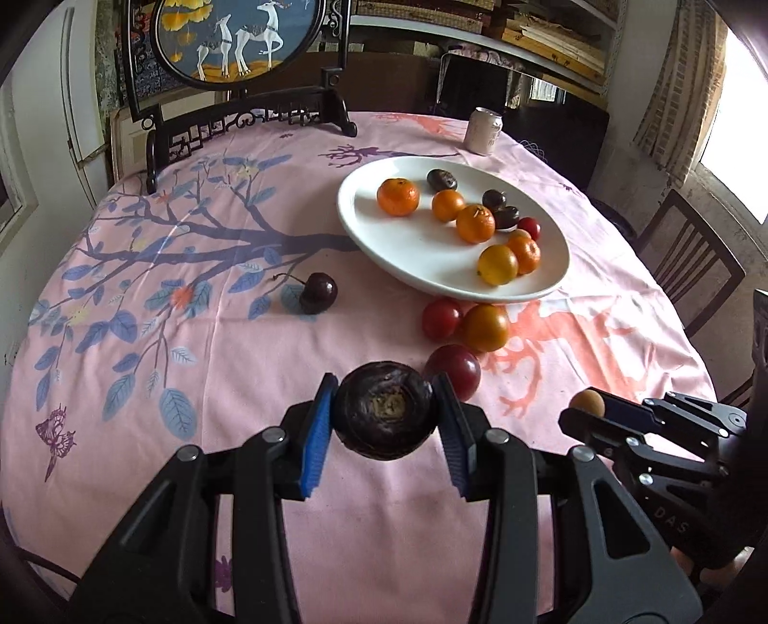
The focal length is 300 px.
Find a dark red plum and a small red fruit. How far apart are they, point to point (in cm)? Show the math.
Dark red plum: at (456, 371), depth ≈ 17.3 cm
Small red fruit: at (441, 318), depth ≈ 20.9 cm
Offset in the image plane ≈ 3.1 cm
Depth offset = 20.9 - 17.3 = 3.6 cm
Total distance = sqrt(offset in the image plane^2 + depth offset^2) = sqrt(3.1^2 + 3.6^2) = 4.8 cm
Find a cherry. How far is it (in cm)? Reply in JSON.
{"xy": [317, 293], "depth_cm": 21.7}
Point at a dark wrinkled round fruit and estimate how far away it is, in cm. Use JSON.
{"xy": [384, 416], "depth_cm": 10.2}
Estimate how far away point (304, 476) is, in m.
0.07
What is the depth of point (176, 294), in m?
0.22
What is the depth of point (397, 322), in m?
0.23
